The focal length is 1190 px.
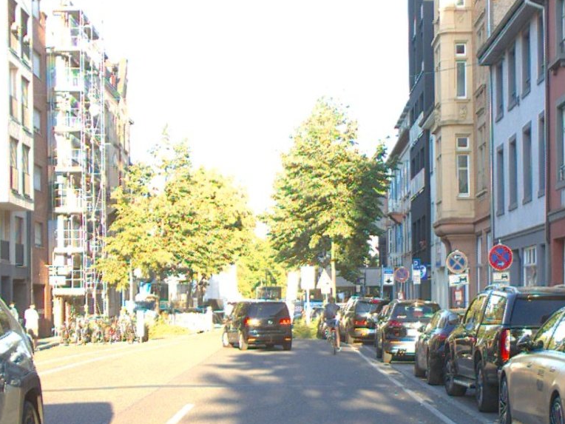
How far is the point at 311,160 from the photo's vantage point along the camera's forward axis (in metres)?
65.5

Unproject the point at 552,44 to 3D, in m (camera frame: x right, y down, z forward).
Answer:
(7.32, -4.32, 32.45)

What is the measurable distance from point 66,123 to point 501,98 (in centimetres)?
3016

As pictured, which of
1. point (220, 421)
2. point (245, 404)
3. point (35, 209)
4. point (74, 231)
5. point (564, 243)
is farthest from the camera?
point (74, 231)

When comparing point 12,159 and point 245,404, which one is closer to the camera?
point 245,404

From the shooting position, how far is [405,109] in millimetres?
77175

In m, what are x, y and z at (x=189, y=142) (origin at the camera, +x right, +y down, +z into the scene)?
(-5.06, -3.63, 66.01)

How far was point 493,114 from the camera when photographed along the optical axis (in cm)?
4175

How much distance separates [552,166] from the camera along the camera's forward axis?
3221cm

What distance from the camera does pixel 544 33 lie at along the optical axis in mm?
32849

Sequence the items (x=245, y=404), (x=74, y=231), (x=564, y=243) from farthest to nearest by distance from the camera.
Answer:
(x=74, y=231) > (x=564, y=243) > (x=245, y=404)

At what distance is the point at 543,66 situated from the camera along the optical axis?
112 feet

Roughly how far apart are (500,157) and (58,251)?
29131mm

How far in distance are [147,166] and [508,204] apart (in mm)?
31903

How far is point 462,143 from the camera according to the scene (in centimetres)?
4896

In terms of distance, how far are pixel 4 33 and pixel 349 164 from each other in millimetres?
16243

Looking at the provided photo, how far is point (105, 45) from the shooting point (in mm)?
70528

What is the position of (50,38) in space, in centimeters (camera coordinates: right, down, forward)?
(-1224, -871, 6429)

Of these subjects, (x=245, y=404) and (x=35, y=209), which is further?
(x=35, y=209)

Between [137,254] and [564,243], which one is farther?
[137,254]

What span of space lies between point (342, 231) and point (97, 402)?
37.7 meters

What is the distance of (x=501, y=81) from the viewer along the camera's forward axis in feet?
135

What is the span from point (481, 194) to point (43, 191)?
2689cm
